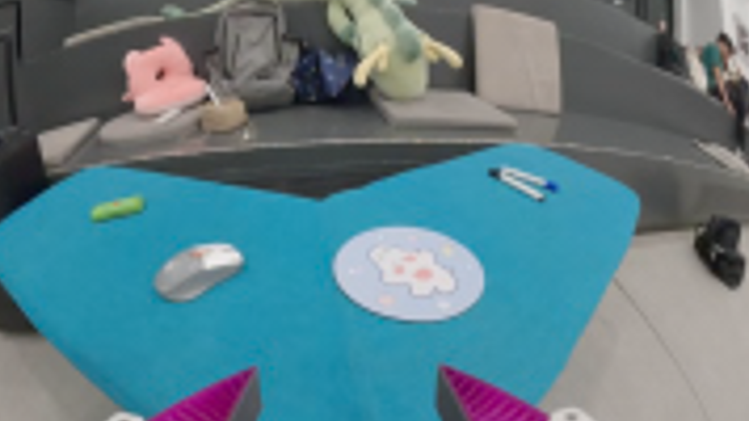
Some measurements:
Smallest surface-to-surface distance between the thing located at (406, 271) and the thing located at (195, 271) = 12.0 centimeters
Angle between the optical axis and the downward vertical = 62°
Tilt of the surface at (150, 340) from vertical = 90°
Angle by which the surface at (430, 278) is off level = 2°
